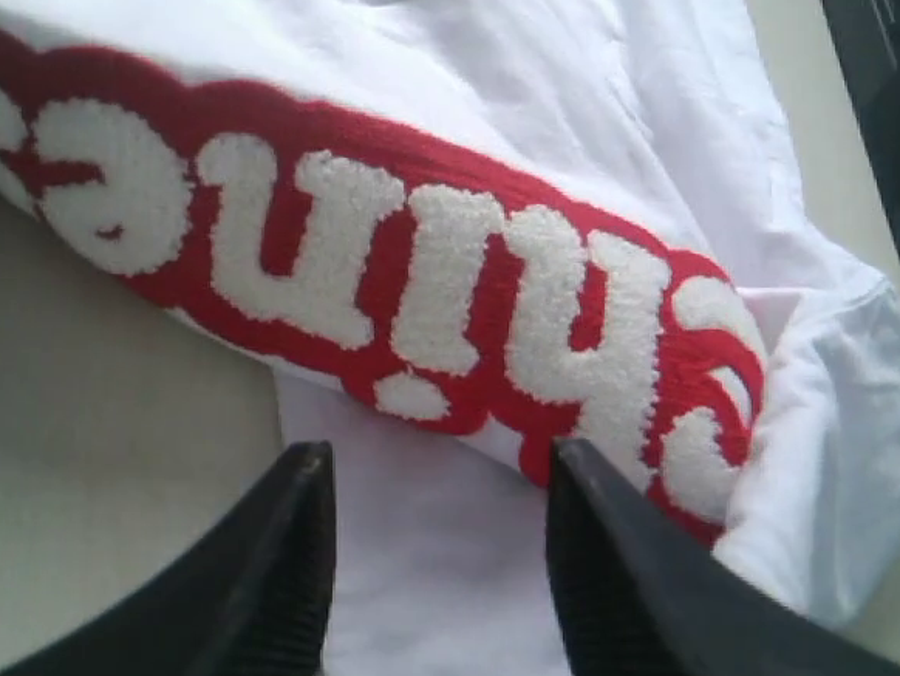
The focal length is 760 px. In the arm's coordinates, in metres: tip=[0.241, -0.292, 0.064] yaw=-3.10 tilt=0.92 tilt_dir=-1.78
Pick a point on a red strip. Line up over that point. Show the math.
Red strip: at (409, 266)
Going straight down, the gripper lands at: (338, 582)
Error right in the picture ≈ 0.004 m
Error up in the picture ≈ 0.066 m
Picture right, in the arm's axes = (cos(yaw), sin(yaw)) = (cos(-3.10), sin(-3.10)) = (-0.999, -0.042)
Picture up, in the arm's axes = (-sin(yaw), cos(yaw)) = (0.042, -0.999)
Move = error right * picture right + error up * picture up = 0.004 * (-0.999, -0.042) + 0.066 * (0.042, -0.999) = (-0.001, -0.066) m
Goal = tip + move = (0.241, -0.292) + (-0.001, -0.066) = (0.240, -0.358) m
Distance to move = sqrt((-0.001)^2 + (-0.066)^2) = 0.066 m
Lined up before moving (within 0.02 m)? 0.066 >= 0.02, so no
